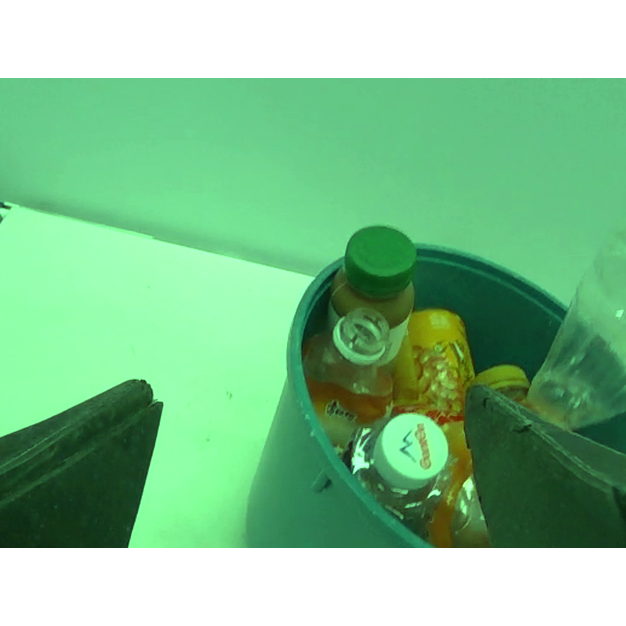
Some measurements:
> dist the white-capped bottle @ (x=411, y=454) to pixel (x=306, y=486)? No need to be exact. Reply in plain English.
Close to 7 cm.
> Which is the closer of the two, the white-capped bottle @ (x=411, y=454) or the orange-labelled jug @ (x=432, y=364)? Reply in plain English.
The white-capped bottle is the nearer one.
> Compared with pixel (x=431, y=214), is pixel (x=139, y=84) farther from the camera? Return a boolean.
False
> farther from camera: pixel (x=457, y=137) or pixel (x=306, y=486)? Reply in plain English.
pixel (x=457, y=137)
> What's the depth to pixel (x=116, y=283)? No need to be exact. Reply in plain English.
63 cm or so.
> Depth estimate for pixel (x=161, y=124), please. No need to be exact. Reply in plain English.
Pixel (x=161, y=124) sits about 60 cm away.
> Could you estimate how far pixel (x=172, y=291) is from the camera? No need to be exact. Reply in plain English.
65 cm from the camera.
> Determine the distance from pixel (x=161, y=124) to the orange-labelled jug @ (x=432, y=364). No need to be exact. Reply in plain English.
The distance is about 43 cm.
